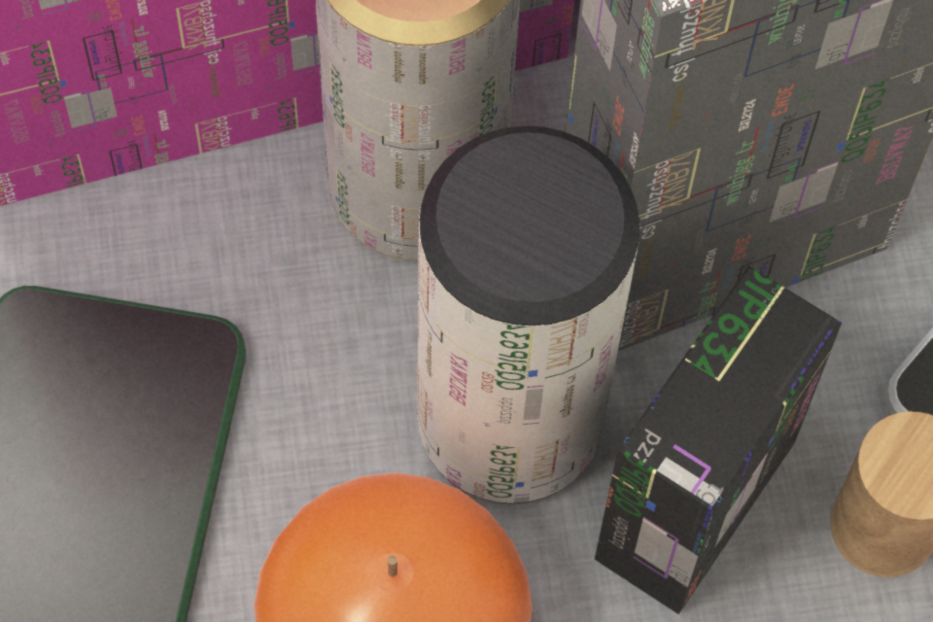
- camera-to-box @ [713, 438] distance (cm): 62.5
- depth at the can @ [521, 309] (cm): 59.0
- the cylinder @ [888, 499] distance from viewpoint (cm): 66.1
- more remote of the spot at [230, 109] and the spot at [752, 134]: spot at [230, 109]
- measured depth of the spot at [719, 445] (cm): 62.5
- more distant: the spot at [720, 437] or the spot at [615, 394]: spot at [615, 394]
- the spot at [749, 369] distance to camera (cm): 63.3
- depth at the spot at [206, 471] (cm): 70.4
